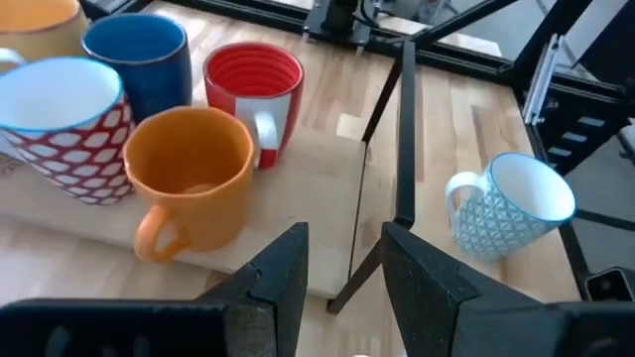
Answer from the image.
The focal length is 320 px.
Prompt: Which side edge of the image is the orange mug at pixel <189, 148> not close to, right or left?
Response: Right

Prompt: Which way would a fan aimed from the red-rimmed mug at pixel <252, 72> at the white handle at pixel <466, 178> push the air, left or right as seen by the camera?
Response: Right

Prompt: If this picture were projected onto a screen, which side would the orange mug at pixel <189, 148> be on for the audience in front: left or right?
Response: Left

Prompt: Going to the white handle after the red-rimmed mug at pixel <252, 72>, would the gripper head right or left?
Response: Right

Prompt: If you spun the picture half a turn, which of the red-rimmed mug at pixel <252, 72> or the white handle would sit lower in the frame?
Response: The red-rimmed mug

